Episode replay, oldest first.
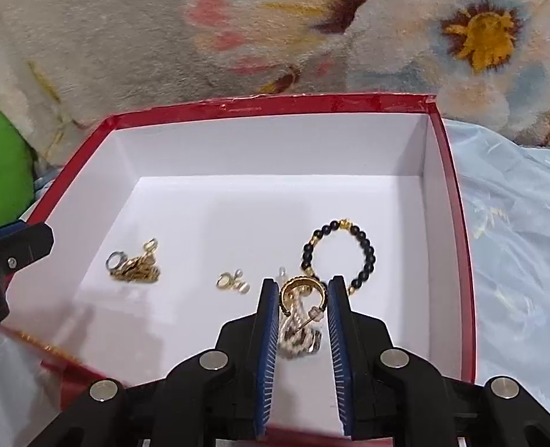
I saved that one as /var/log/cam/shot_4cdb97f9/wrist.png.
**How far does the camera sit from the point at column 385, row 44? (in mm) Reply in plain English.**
Around 274 mm.

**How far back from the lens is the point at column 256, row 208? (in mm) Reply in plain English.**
It's 341 mm away.

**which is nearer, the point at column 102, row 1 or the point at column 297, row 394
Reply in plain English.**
The point at column 297, row 394 is closer to the camera.

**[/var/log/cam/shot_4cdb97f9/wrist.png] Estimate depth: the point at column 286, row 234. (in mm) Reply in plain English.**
The depth is 313 mm.

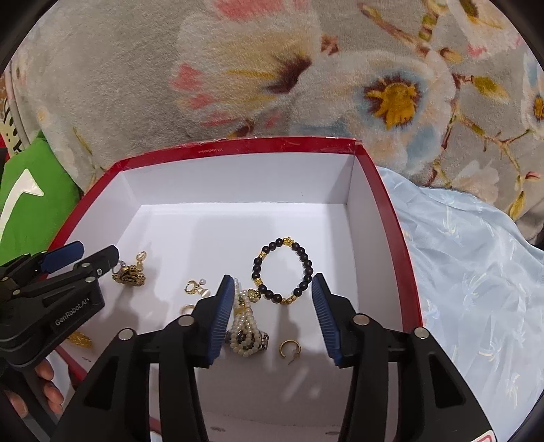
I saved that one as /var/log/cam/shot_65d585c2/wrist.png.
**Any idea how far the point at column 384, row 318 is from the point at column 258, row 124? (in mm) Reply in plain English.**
Best guess: 238 mm.

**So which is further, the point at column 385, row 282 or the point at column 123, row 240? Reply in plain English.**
The point at column 123, row 240 is further away.

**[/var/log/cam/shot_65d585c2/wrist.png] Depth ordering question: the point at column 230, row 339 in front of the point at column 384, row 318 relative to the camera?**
no

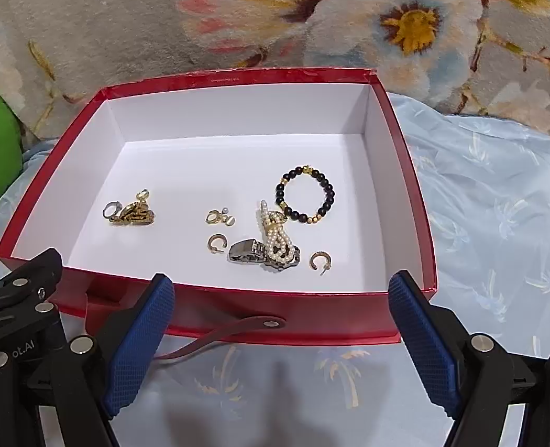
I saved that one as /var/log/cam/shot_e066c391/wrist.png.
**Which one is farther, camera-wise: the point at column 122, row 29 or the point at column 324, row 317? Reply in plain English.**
The point at column 122, row 29 is farther.

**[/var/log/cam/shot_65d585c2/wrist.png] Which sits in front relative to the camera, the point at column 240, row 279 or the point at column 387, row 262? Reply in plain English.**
Should be the point at column 387, row 262.

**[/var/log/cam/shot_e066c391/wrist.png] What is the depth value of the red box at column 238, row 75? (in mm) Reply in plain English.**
The red box at column 238, row 75 sits about 322 mm away.

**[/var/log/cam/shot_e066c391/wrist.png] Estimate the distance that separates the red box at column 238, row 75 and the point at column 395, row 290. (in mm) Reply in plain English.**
It's about 298 mm.

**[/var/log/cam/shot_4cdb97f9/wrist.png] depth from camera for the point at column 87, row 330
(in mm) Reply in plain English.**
Maybe 287 mm.

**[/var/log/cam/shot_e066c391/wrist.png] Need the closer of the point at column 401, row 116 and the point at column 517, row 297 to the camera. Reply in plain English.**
The closer one is the point at column 517, row 297.

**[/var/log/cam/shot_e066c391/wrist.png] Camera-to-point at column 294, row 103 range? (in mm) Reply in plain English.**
About 347 mm.

